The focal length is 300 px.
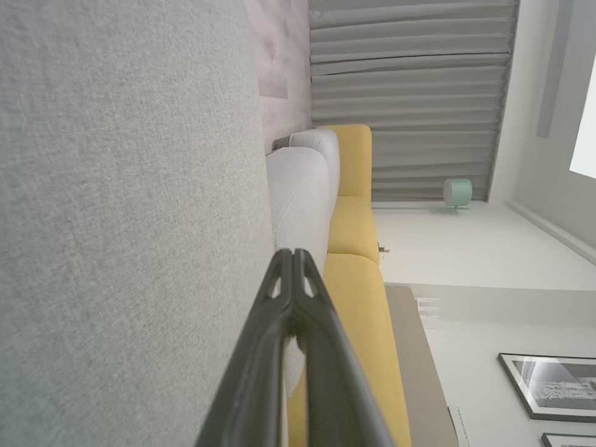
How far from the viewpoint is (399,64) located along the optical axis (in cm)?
332.5

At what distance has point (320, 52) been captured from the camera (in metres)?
3.391

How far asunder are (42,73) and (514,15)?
13.682ft

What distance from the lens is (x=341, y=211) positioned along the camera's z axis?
2465 mm

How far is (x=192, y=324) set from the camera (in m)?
0.208

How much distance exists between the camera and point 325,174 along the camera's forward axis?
145.1 centimetres

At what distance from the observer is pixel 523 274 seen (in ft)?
6.759

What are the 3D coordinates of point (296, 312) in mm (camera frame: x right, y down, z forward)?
(0, 22, 75)

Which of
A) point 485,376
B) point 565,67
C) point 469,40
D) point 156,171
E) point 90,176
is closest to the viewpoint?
point 90,176

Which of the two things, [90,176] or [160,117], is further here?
[160,117]

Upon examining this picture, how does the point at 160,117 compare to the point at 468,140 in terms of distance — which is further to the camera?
the point at 468,140

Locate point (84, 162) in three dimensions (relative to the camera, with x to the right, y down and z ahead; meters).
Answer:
(-0.093, -0.026, 0.128)

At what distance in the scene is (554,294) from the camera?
73.53 inches

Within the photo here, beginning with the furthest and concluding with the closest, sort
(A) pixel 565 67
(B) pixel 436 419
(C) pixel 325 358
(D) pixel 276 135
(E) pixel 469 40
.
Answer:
(E) pixel 469 40, (A) pixel 565 67, (D) pixel 276 135, (B) pixel 436 419, (C) pixel 325 358

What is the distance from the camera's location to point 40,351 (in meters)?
0.108

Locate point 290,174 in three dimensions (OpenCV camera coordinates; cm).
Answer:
(-2.4, -15.5, 97.4)

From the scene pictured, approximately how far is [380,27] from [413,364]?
10.815ft

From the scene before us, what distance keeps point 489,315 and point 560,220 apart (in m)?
1.456

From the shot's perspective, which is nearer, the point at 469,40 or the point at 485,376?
the point at 485,376

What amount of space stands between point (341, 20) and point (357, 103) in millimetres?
851

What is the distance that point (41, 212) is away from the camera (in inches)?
4.33

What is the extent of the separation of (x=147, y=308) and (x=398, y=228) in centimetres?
304.1

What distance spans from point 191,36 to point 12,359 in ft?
0.733
